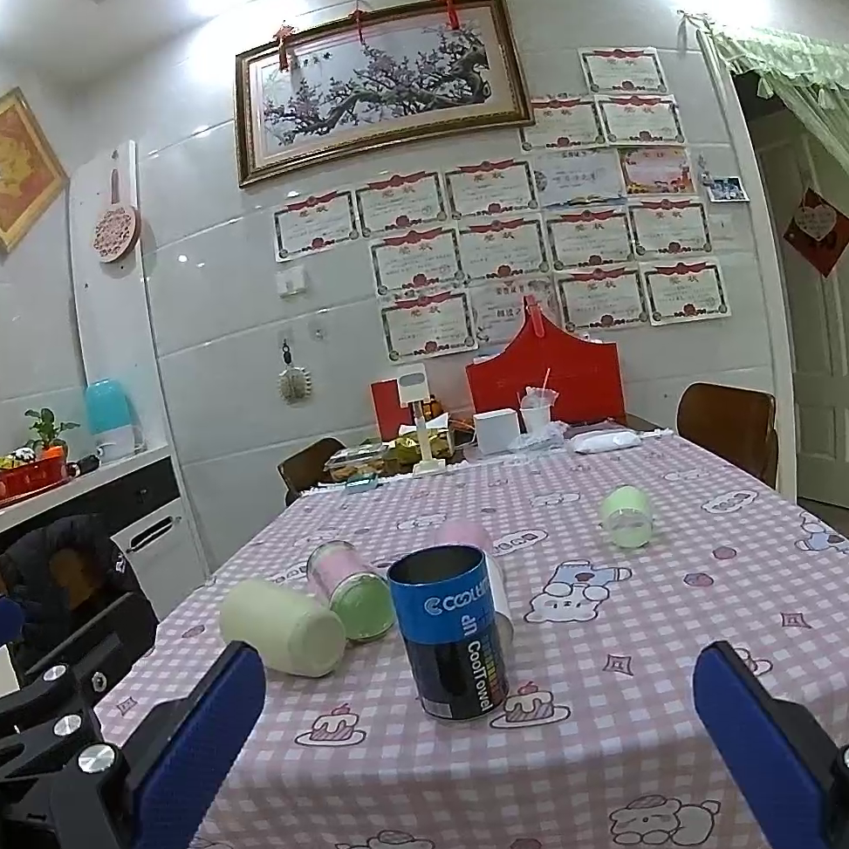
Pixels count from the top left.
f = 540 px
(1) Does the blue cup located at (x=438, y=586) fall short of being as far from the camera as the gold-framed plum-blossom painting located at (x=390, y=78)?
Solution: Yes
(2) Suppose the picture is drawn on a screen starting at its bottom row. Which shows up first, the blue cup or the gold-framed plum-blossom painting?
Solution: The blue cup
